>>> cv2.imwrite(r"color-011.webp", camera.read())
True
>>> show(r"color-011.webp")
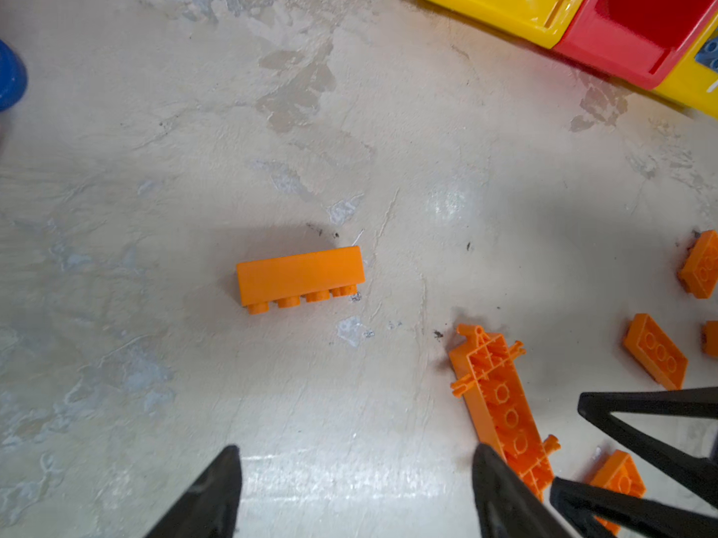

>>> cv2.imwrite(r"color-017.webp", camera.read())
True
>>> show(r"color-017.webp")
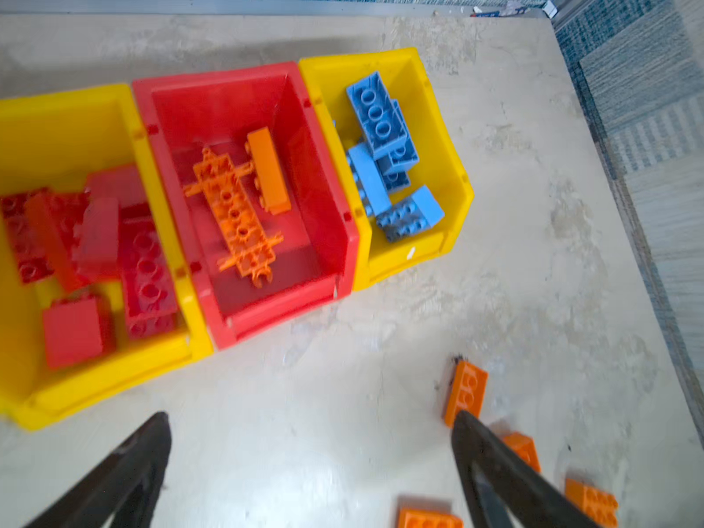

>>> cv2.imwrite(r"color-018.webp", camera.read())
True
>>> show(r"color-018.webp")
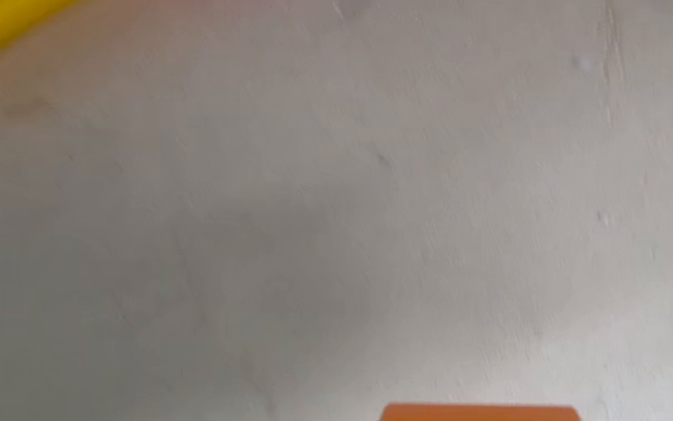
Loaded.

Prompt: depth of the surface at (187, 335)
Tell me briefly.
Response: Around 21.7 cm.

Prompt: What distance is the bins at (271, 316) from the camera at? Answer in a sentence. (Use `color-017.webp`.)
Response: I'd say 22.8 cm.

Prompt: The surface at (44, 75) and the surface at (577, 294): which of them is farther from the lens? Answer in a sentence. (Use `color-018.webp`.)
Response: The more distant is the surface at (44, 75).

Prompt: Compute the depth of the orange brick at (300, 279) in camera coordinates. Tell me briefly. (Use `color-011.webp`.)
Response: Approximately 16.4 cm.

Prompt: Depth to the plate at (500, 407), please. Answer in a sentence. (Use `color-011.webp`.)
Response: I'd say 21.0 cm.

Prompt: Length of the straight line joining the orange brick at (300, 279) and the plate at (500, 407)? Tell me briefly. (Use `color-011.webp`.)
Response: Straight line: 14.9 cm.

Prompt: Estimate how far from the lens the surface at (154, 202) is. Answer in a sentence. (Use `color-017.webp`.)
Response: Its depth is about 17.0 cm.

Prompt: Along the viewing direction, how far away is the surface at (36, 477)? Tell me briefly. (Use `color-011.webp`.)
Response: 14.5 cm.

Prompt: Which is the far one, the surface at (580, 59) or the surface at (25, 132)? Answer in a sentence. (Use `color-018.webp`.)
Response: The surface at (25, 132) is farther.

